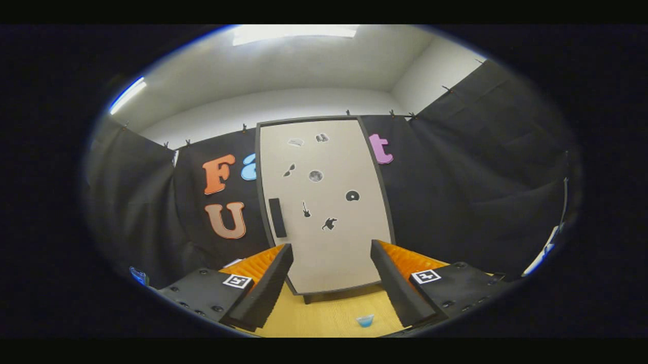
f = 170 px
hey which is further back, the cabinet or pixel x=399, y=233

Farther: pixel x=399, y=233

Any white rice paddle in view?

no

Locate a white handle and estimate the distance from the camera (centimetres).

There isn't a white handle in this view.

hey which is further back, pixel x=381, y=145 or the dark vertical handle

Pixel x=381, y=145 lies farther out.

